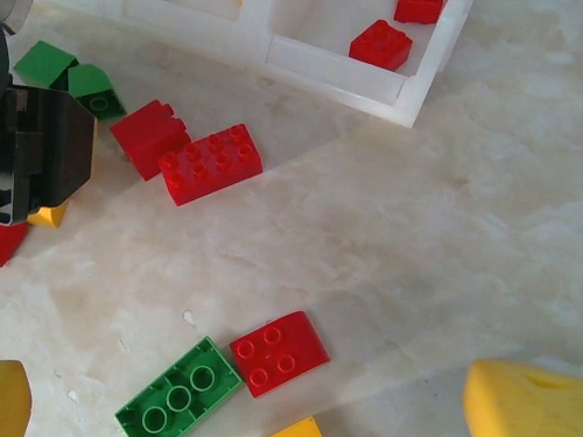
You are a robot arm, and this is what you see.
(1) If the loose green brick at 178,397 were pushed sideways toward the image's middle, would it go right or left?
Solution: Right.
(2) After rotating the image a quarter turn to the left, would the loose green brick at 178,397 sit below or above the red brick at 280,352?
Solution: Below.
